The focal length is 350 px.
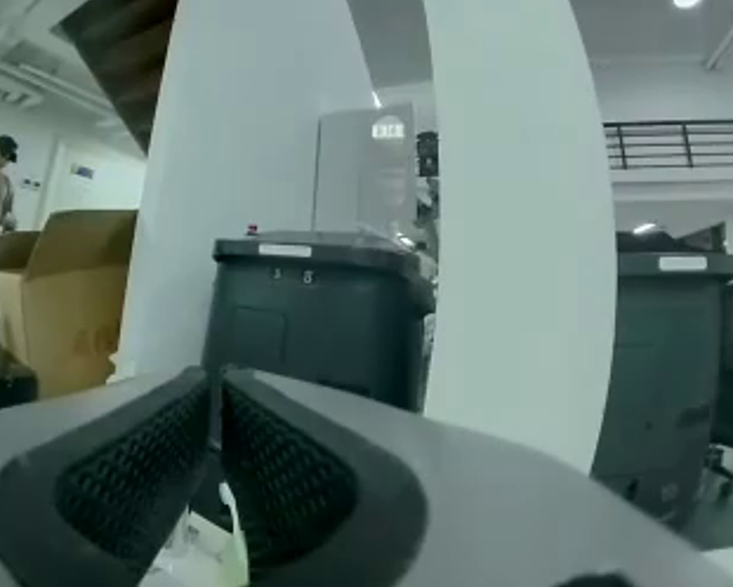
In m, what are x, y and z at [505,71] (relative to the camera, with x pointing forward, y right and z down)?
(0.434, 0.205, -0.272)

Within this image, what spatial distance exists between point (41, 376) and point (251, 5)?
1671mm

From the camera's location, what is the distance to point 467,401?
0.46m

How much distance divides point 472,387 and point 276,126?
1424mm

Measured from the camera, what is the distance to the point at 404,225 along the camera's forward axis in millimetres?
1846

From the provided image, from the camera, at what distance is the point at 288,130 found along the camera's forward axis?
1.59 meters

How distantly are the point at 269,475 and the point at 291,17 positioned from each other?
6.858 ft

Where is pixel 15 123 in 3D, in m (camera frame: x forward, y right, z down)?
(1.891, -3.115, -1.400)

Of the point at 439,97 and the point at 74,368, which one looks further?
the point at 74,368

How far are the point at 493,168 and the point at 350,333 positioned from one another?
0.50 metres

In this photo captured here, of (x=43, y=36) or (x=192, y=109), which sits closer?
(x=192, y=109)

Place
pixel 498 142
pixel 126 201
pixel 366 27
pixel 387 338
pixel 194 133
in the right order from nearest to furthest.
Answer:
1. pixel 498 142
2. pixel 387 338
3. pixel 194 133
4. pixel 126 201
5. pixel 366 27

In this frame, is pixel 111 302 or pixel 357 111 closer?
pixel 111 302

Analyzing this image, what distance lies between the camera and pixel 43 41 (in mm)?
1262

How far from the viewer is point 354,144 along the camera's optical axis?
1902mm

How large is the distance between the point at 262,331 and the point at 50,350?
0.66 meters

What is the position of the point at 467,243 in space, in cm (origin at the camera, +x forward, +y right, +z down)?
(45.7, 12.4, -5.6)

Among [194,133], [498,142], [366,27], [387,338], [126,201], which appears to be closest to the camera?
[498,142]

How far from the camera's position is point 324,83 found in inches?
79.15

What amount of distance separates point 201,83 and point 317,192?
1031 mm

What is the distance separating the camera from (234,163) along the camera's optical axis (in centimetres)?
119.6

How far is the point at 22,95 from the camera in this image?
1734mm

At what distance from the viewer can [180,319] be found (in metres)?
1.03
